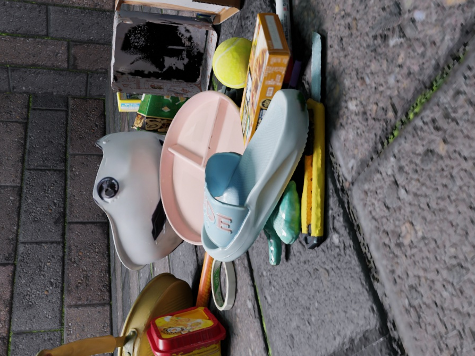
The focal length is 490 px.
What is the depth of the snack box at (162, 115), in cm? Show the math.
Endpoints: (132, 127), (188, 98)
Physical span: about 13.1 cm
Span in the image = sqrt((188 - 132)^2 + (127 - 98)^2) = 63 px
Depth = focal length * physical span / span in the image = 490 * 13.1 / 63 = 101.9 cm
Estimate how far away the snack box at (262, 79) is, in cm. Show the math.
Endpoints: (270, 12), (245, 145)
Physical span: about 15.8 cm
Span in the image = sqrt((270 - 245)^2 + (145 - 12)^2) = 135 px
Depth = focal length * physical span / span in the image = 490 * 15.8 / 135 = 57.3 cm
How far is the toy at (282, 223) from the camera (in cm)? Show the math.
Endpoints: (294, 181), (272, 265)
Physical span: about 9.6 cm
Span in the image = sqrt((294 - 272)^2 + (265 - 181)^2) = 87 px
Depth = focal length * physical span / span in the image = 490 * 9.6 / 87 = 54.1 cm
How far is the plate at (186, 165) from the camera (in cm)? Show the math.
Endpoints: (229, 97), (171, 226)
Physical span: about 21.1 cm
Span in the image = sqrt((229 - 171)^2 + (226 - 97)^2) = 141 px
Depth = focal length * physical span / span in the image = 490 * 21.1 / 141 = 73.3 cm
